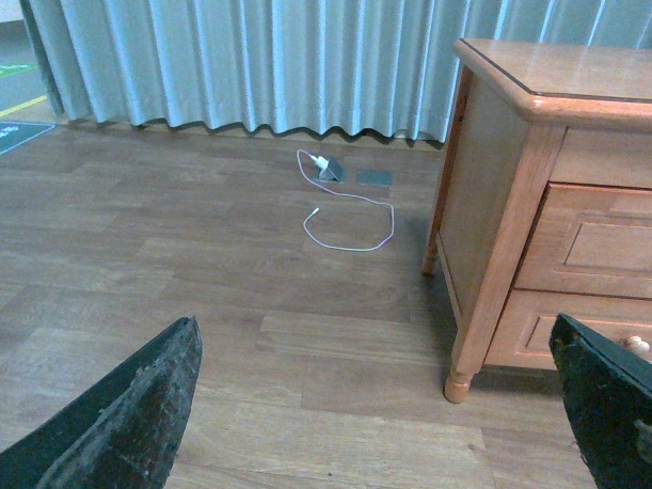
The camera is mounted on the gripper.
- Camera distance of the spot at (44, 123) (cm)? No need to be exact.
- about 184 centimeters
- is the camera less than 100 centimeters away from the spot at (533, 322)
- yep
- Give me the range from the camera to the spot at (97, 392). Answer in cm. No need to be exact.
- about 7 centimeters
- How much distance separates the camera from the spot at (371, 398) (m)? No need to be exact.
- about 0.72 meters
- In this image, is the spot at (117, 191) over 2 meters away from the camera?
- nope
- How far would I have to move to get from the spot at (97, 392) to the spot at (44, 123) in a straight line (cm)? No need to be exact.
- about 219 centimeters
